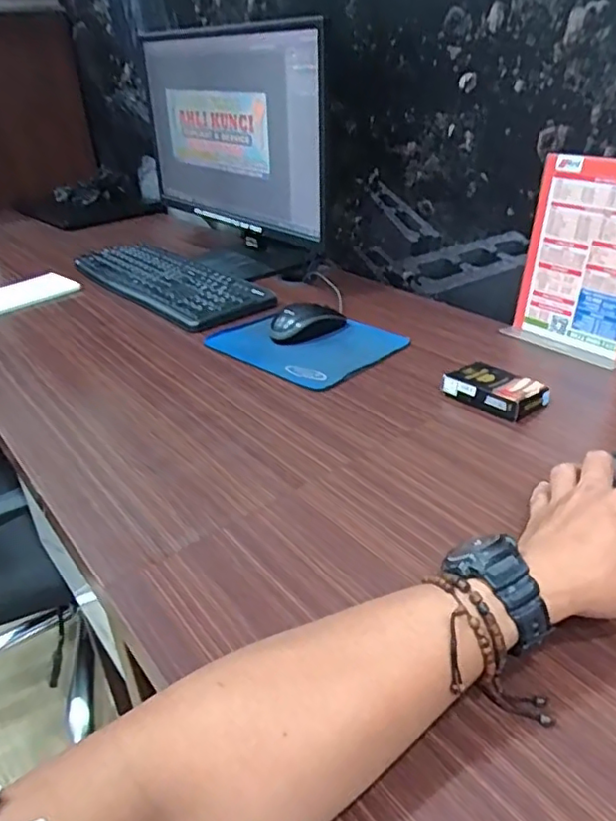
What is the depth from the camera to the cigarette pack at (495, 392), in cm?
62.8
